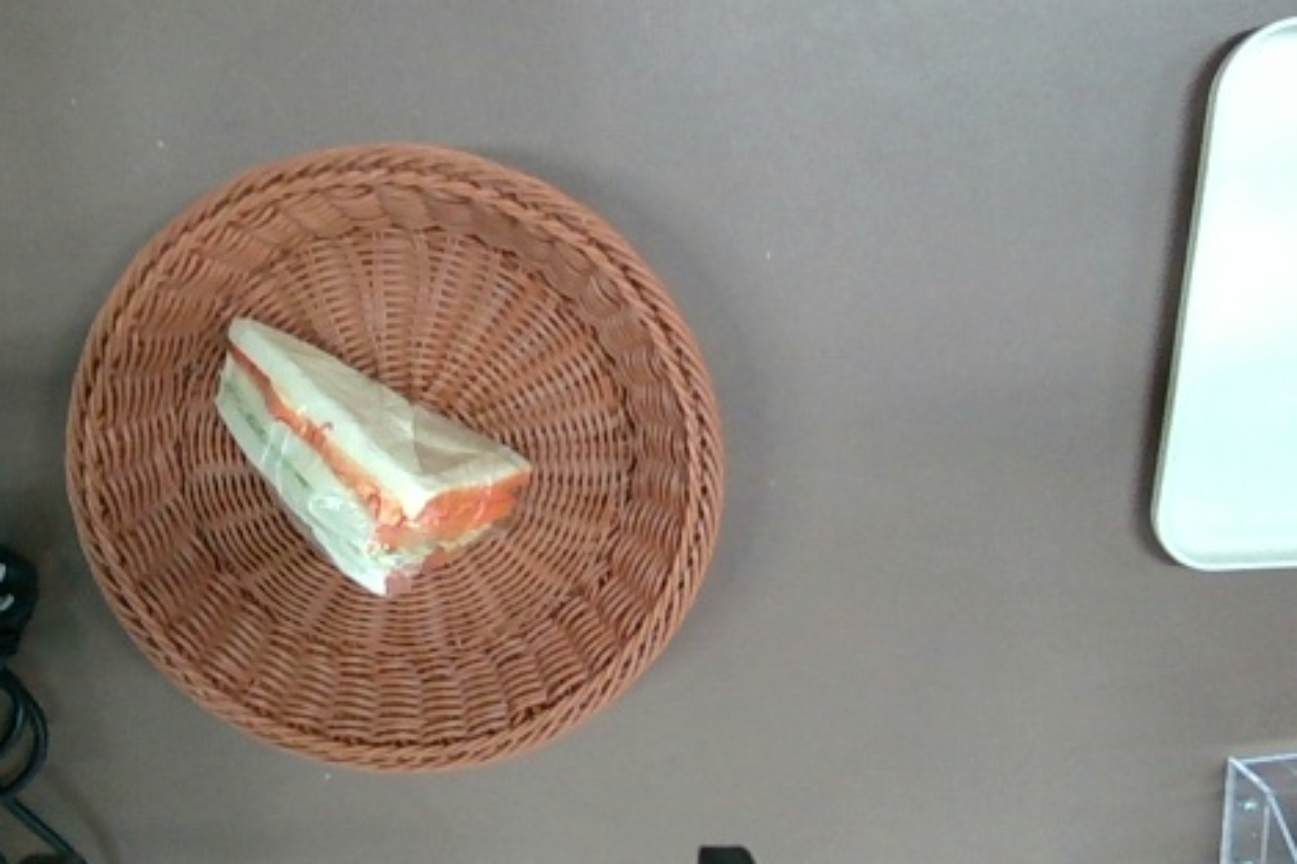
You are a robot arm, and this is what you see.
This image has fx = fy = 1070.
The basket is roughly twenty-nine centimetres across.
